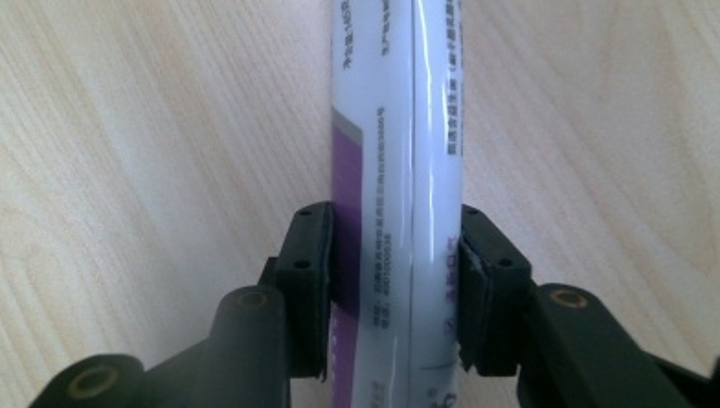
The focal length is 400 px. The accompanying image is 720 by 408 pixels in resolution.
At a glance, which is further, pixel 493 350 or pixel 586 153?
pixel 586 153

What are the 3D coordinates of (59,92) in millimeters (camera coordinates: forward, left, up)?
(113, 87, 32)

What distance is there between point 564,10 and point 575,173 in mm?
46

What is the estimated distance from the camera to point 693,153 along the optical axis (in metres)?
0.11

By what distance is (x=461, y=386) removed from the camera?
112 mm

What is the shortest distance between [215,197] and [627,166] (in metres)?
0.12

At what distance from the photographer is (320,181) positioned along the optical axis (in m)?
0.11

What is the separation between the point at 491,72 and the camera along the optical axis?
4.48 inches

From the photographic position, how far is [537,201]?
0.373ft

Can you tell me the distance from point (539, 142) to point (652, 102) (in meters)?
0.03

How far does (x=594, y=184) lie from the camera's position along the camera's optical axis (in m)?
0.11

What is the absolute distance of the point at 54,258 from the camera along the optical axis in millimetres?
112

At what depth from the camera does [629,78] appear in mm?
114

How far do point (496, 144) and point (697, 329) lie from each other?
0.252ft

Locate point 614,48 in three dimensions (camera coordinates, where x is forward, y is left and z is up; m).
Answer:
(0.114, -0.071, 0.044)

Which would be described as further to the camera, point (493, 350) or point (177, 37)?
point (177, 37)

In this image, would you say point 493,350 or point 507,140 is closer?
point 493,350

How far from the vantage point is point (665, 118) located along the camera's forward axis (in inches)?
4.48

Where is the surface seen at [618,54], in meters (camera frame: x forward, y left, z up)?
(0.114, -0.072, 0.042)
